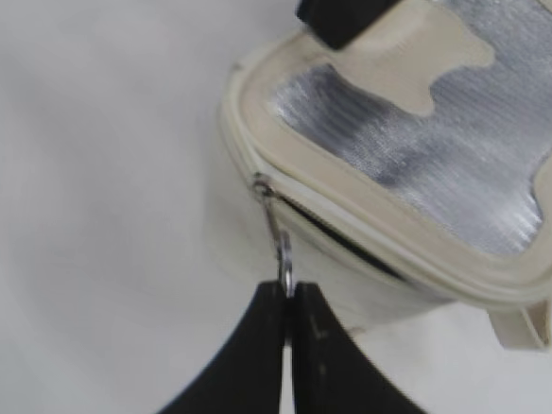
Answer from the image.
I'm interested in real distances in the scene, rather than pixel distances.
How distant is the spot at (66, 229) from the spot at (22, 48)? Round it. around 16 centimetres
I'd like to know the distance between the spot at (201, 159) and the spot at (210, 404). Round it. around 26 centimetres
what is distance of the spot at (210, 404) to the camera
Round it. around 7 centimetres
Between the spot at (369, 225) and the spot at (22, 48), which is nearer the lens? the spot at (369, 225)
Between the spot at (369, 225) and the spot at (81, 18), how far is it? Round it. around 34 centimetres
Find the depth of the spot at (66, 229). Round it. around 29 centimetres
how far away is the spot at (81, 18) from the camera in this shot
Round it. around 37 centimetres
